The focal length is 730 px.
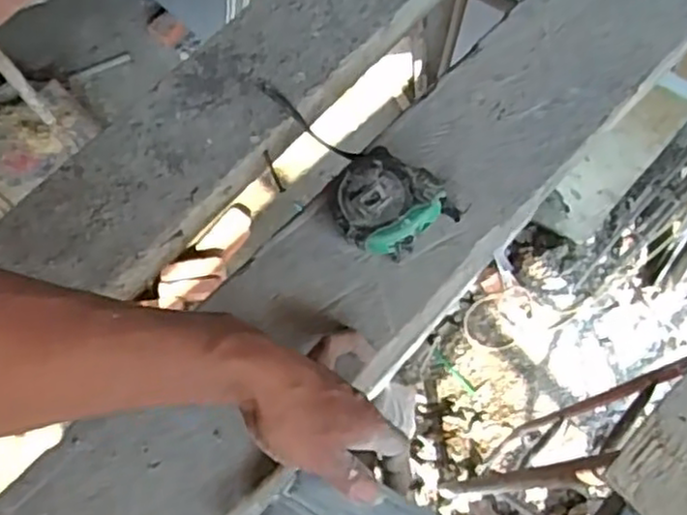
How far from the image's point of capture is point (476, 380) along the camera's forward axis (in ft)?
8.384

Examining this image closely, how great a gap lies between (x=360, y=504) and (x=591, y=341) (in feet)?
7.684

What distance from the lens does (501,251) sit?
258.3cm

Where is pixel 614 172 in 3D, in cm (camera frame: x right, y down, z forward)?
(81.7, -25.5, 219.1)

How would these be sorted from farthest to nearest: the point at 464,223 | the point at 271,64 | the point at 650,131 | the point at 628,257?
the point at 628,257, the point at 650,131, the point at 271,64, the point at 464,223

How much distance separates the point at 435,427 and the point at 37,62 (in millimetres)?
1928

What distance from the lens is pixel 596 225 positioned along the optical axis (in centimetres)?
249.1

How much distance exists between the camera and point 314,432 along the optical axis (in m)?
0.399

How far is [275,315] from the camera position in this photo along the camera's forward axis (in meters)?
0.515

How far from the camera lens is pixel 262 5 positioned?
60.8 centimetres

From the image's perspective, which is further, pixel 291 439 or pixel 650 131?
pixel 650 131

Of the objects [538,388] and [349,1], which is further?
[538,388]

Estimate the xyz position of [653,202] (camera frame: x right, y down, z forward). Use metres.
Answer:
(1.033, -0.182, 2.426)

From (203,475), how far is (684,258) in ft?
7.999

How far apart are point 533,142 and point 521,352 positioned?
2.138 meters

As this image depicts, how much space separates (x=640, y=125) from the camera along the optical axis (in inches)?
76.16

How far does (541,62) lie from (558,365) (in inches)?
85.25

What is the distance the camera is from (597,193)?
232.5 centimetres

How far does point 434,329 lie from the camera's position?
8.636 feet

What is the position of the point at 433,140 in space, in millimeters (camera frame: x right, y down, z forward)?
(68, -89, 557)

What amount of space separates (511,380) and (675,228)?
748 millimetres

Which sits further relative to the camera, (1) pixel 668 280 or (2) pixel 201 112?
(1) pixel 668 280

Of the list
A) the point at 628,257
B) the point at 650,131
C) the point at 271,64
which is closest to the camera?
the point at 271,64
